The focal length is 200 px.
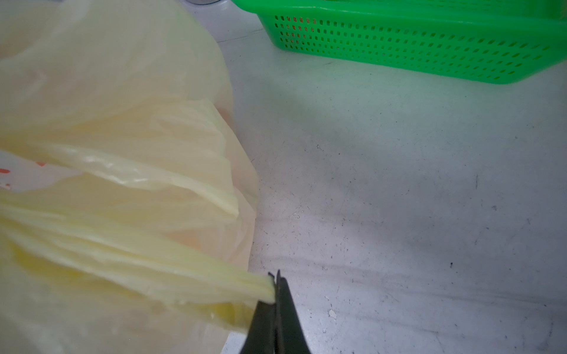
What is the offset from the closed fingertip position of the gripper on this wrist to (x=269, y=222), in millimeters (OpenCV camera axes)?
(-9, 3, 150)

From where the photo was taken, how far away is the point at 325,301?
0.215 m

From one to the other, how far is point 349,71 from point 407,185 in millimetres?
155

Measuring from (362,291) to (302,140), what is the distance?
174mm

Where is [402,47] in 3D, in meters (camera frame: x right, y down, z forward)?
(0.135, -0.128, 0.210)

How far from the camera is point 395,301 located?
0.201m

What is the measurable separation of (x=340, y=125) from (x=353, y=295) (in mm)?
183

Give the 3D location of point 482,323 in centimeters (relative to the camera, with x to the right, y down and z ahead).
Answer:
(19.2, 12.7, 18.4)

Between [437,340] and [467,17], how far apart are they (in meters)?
0.261

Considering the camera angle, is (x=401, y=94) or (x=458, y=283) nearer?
(x=458, y=283)

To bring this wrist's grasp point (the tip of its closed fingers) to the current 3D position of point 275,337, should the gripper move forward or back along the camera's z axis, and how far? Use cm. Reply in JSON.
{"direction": "back", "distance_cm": 3.1}

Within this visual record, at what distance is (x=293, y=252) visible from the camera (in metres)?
0.232

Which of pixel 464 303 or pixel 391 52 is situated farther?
pixel 391 52

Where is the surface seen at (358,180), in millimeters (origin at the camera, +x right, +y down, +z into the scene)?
(98, 4, 233)

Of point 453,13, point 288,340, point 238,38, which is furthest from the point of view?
point 238,38

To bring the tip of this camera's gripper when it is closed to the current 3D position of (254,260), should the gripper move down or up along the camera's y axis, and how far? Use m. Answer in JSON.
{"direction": "down", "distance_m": 0.043}

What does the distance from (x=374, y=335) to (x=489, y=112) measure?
25.7 cm

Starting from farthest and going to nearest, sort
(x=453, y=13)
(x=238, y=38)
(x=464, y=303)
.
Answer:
1. (x=238, y=38)
2. (x=464, y=303)
3. (x=453, y=13)

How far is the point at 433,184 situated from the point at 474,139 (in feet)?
0.211

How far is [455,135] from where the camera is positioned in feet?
0.726

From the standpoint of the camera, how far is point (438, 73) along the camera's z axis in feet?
0.759

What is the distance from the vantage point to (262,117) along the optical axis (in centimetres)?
27.8

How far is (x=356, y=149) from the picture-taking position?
0.241 meters

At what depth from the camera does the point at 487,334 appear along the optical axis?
18.2 centimetres

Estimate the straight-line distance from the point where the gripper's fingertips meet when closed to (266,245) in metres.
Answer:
0.148

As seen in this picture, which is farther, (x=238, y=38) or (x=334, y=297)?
(x=238, y=38)

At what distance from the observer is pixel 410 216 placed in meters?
0.214
